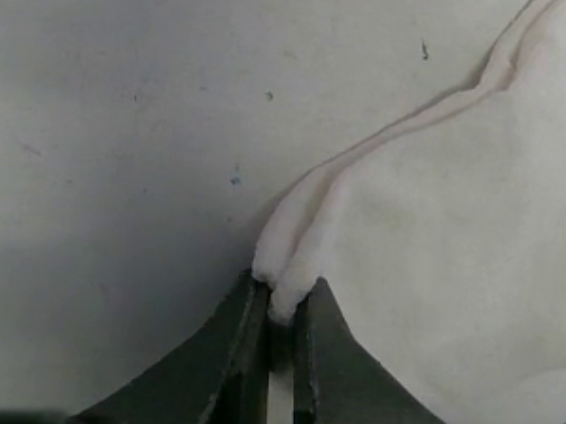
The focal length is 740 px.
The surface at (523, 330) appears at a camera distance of 19.5 cm.
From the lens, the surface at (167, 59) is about 12.7 cm away.
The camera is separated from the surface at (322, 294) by 12.9 cm.
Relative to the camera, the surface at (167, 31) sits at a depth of 12.5 cm.
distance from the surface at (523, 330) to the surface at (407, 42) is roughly 9.0 cm
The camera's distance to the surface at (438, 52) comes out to 15.2 cm.
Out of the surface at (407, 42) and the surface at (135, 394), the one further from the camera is the surface at (407, 42).
